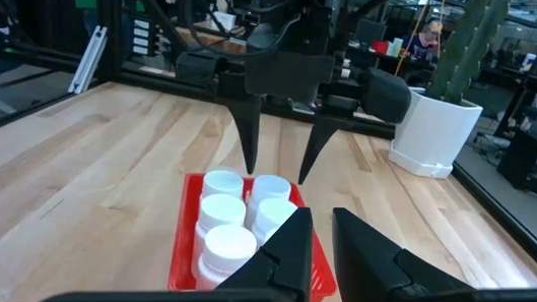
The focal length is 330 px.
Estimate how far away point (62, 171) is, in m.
0.39
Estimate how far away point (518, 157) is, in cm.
304.0
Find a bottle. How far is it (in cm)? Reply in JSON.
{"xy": [275, 210], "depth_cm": 24.8}
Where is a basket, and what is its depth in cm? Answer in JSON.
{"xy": [321, 291], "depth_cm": 23.4}
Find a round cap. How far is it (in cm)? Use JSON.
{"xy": [230, 241], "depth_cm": 23.1}
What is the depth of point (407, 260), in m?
0.07
